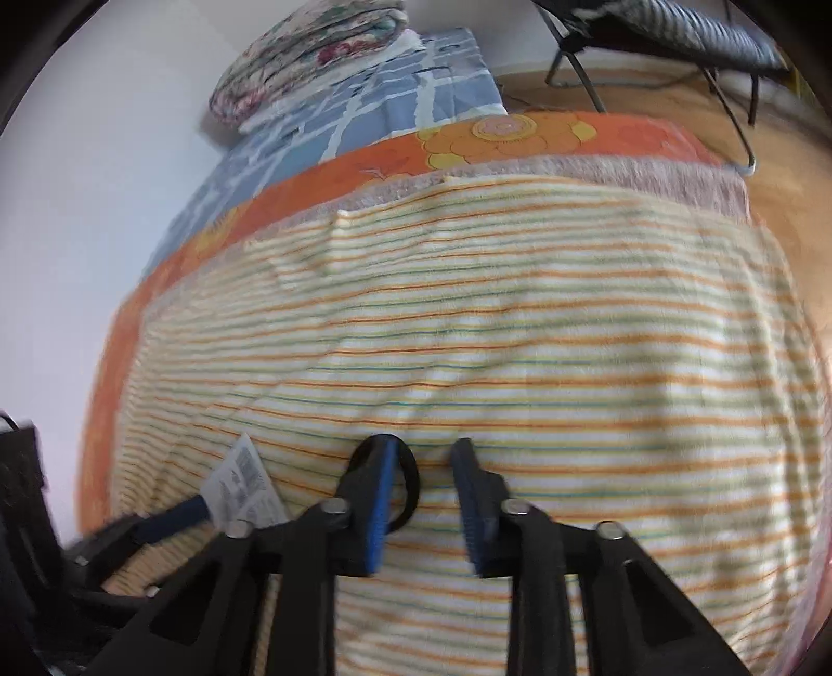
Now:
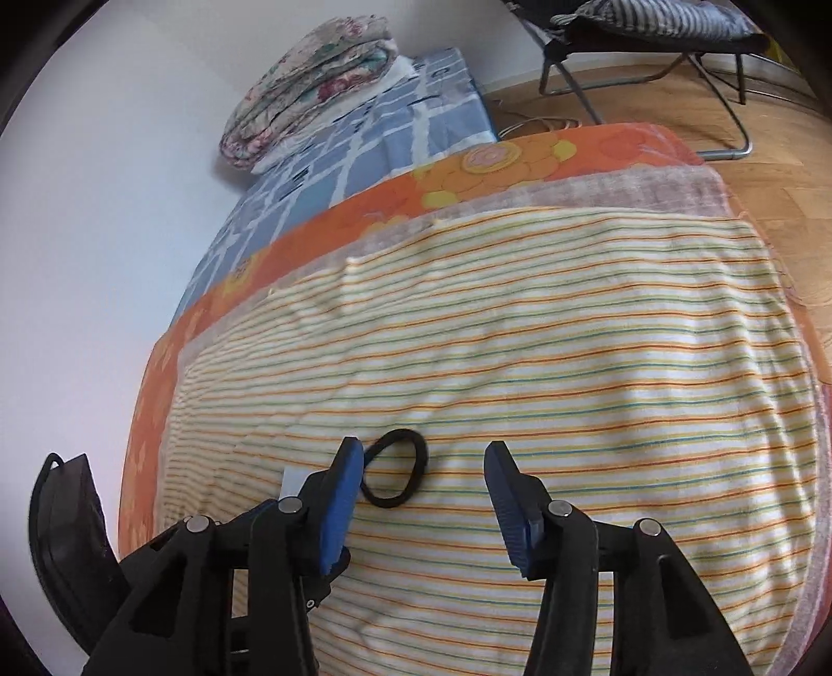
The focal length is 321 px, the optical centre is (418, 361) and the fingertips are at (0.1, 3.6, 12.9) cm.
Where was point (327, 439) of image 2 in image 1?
[303, 417]
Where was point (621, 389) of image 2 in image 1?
[656, 382]
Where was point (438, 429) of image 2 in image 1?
[443, 413]
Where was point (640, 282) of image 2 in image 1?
[674, 271]
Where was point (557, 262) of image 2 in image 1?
[586, 237]
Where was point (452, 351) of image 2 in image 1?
[463, 322]
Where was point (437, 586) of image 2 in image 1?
[438, 600]
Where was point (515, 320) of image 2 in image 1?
[539, 293]
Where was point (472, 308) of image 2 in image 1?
[489, 274]
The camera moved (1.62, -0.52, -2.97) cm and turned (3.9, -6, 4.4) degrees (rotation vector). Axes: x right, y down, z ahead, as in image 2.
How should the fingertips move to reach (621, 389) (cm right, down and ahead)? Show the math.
Same point in image 1: (656, 382)
Lens distortion: too large to triangulate
Depth by eye ≈ 12.1 cm
Right of the camera ≈ 9.0 cm
Down from the camera ≈ 1.2 cm
From the fingertips = (right, down, depth) - fingertips = (9.0, 1.2, 12.1) - (0.1, 3.6, 12.9) = (8.9, -2.4, -0.8) cm
If I closed now, would that point be between the fingertips? no
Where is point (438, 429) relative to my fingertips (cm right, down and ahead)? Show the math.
Same point in image 1: (443, 413)
Lens distortion: small
With the camera's turn undone = (443, 413) rotated by (-3.9, 6, -4.4) degrees = (483, 433)
Shift in x = 483 - 438 = 45 px
Pixels from centre = 483 - 418 = 65 px
Depth = (focal length * move right - pixels from centre * move ahead) / shift = (321 * 1.62 - 65 * (-2.97)) / 45 = (520.02 - (-193.05)) / 45 = 713.07 / 45 = 15.8 cm
Right of the camera = (x - centre x) * depth / focal length = (438 - 418) * 15.8 / 321 = 1.0 cm
Down from the camera = (y - centre y) * depth / focal length = (429 - 361) * 15.8 / 321 = 3.3 cm
From the fingertips = (right, down, depth) - fingertips = (1.0, 3.3, 15.8) - (0.1, 3.6, 12.9) = (0.9, -0.3, 2.9) cm
If I closed now, would that point be between the fingertips? no
